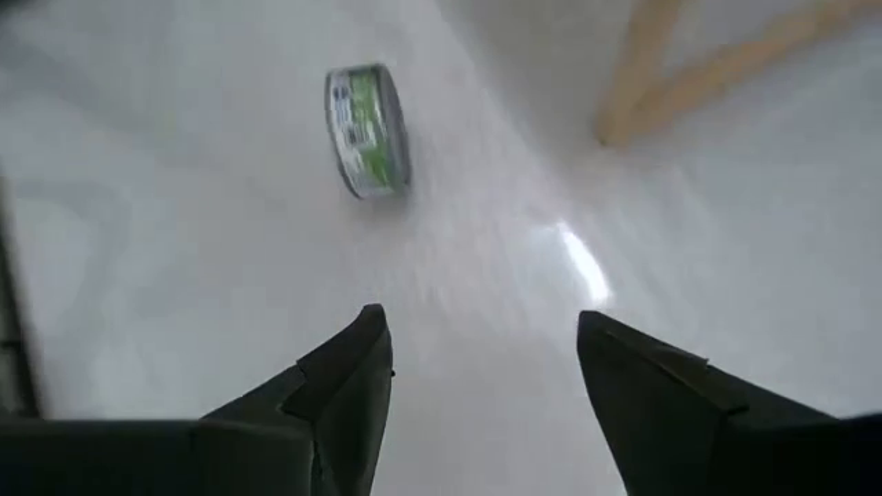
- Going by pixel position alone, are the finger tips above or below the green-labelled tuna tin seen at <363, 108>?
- The finger tips appear below the green-labelled tuna tin seen at <363, 108> in the picture.
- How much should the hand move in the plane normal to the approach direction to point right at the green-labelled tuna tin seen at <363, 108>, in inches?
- Move the gripper 2.3 inches to the left and 1.7 inches up.
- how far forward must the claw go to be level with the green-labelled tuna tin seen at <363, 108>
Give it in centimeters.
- That'd be 17.1 centimeters.
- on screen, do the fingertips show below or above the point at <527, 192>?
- In the picture, the fingertips are below the point at <527, 192>.
